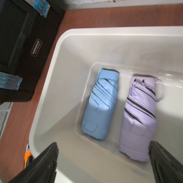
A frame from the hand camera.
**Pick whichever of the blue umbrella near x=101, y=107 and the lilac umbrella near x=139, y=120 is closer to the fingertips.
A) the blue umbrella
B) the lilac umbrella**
B

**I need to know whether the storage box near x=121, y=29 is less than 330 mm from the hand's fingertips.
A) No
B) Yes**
B

